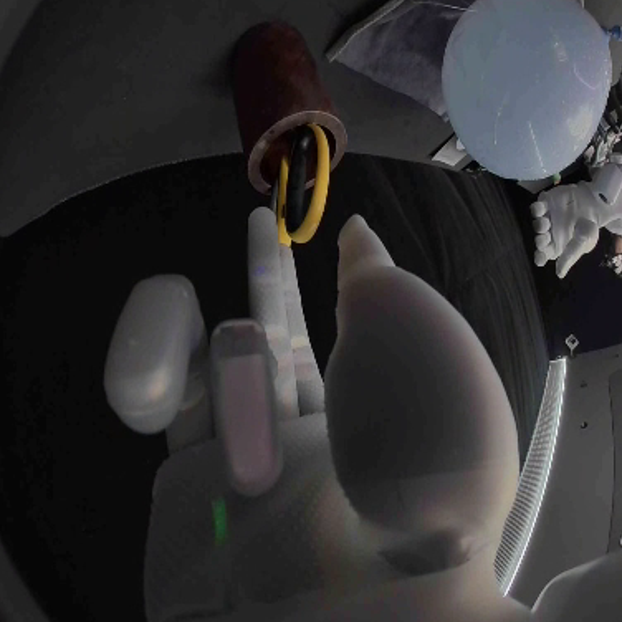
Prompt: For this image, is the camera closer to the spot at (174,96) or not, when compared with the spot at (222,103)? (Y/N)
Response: Y

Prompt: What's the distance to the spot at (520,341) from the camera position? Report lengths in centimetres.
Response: 125.2 centimetres

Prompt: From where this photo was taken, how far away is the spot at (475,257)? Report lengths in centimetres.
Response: 108.9 centimetres

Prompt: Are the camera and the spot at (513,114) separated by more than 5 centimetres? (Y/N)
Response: Y

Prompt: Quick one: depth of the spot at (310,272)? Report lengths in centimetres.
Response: 63.3 centimetres

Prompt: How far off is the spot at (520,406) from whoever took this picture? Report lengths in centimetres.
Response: 113.6 centimetres

